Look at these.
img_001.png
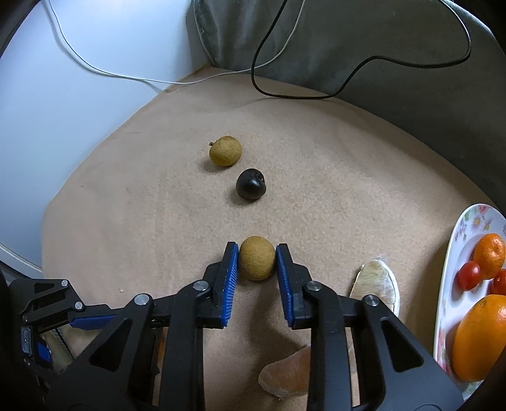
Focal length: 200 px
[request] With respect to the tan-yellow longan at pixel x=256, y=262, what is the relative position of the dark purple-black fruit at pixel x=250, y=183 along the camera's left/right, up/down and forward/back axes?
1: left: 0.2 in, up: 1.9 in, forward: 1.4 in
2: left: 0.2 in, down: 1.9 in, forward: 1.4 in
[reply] 1
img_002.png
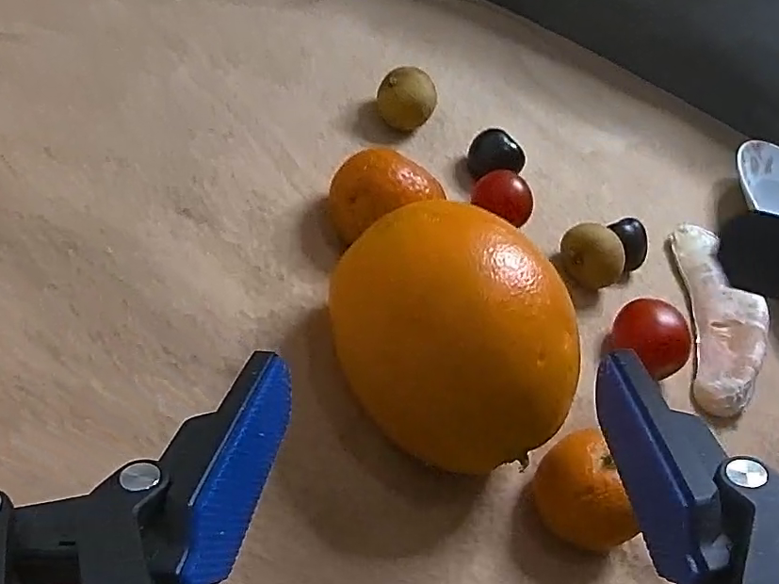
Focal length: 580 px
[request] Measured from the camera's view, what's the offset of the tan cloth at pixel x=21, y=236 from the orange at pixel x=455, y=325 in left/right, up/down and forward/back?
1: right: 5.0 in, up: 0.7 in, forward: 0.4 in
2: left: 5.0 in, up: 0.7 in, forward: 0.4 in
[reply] 2
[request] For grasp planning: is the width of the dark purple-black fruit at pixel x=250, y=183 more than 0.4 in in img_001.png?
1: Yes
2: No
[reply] 1
